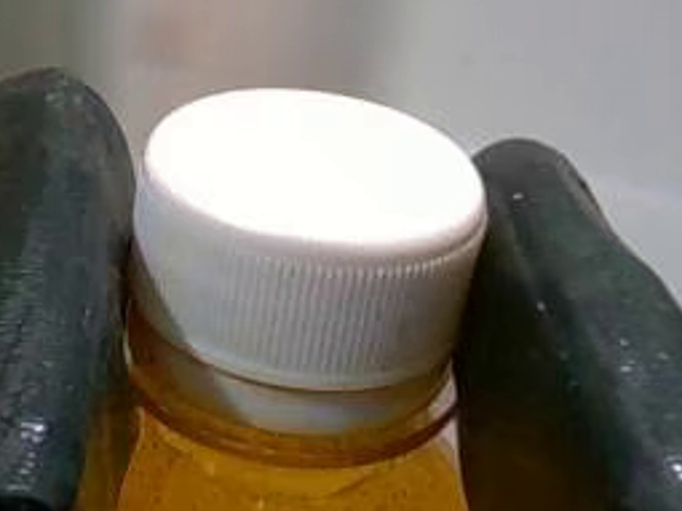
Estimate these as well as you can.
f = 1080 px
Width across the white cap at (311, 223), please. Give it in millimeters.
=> About 25 millimeters
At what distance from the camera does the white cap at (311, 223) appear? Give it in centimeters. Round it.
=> About 8 centimeters
